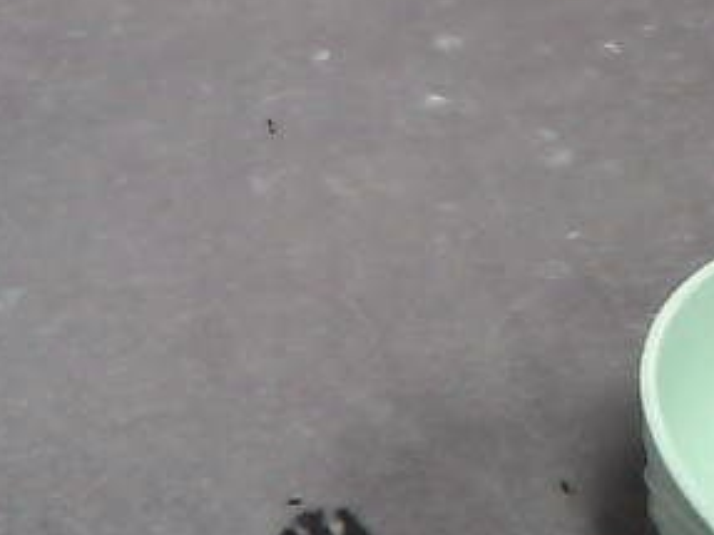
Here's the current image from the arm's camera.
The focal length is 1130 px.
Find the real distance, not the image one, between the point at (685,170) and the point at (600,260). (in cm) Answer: 7.8 cm
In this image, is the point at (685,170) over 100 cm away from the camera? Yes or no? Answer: No
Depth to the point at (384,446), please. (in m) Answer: 0.325 m
